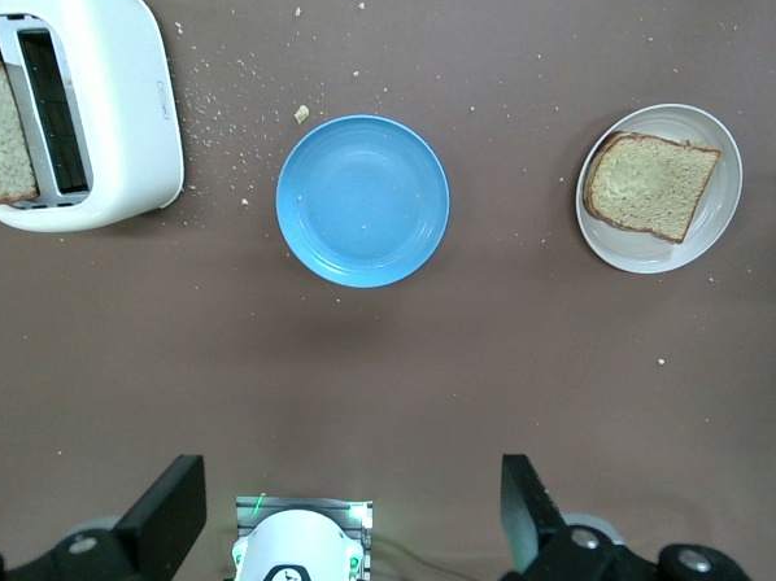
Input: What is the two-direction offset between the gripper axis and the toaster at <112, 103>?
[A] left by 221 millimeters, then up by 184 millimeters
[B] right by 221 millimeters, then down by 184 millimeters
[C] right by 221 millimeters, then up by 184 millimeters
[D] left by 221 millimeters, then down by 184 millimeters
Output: [A]
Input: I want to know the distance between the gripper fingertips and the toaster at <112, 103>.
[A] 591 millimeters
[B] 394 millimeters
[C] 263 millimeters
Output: [B]
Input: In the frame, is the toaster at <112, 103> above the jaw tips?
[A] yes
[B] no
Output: [A]
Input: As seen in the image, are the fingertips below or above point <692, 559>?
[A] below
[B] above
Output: [B]
